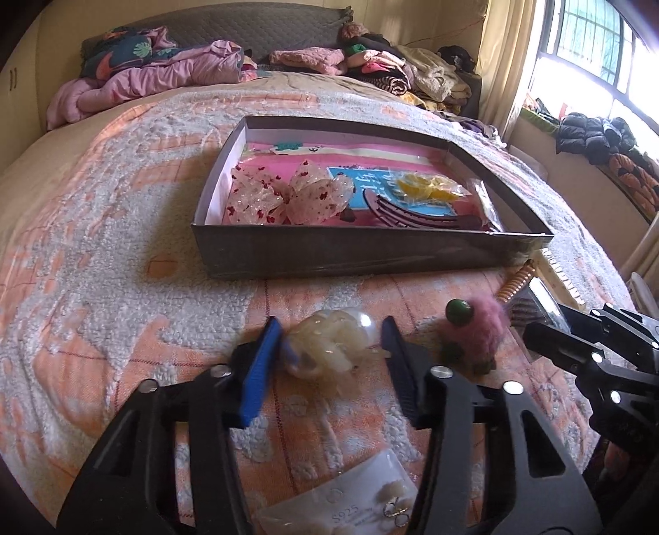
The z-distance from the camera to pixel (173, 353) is 10 cm.
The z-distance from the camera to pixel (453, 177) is 30 cm.
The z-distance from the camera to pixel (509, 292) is 15 cm.
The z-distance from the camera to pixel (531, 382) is 12 cm.
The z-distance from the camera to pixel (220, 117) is 38 cm.
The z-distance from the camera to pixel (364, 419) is 10 cm.
